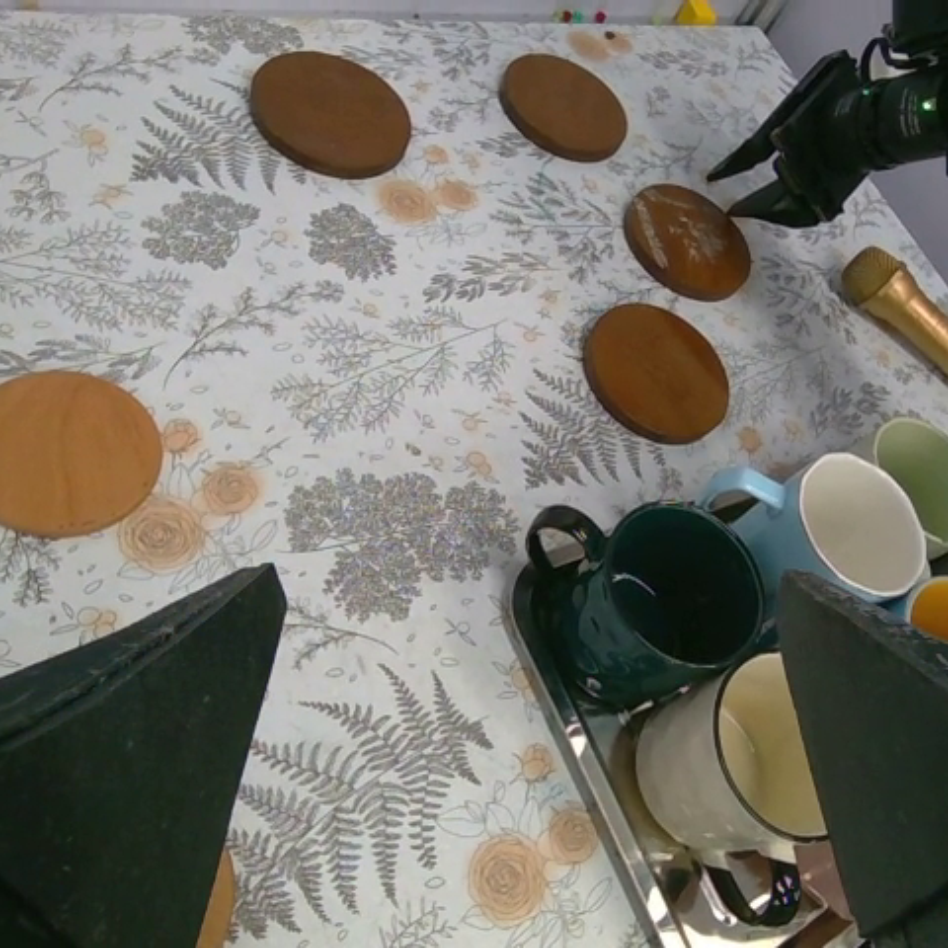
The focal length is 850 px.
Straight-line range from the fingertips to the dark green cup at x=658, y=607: 35 centimetres.
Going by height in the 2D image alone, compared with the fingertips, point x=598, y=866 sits lower.
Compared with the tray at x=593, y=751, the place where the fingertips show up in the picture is higher.
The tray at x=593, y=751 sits 32 centimetres from the gripper's fingertips.
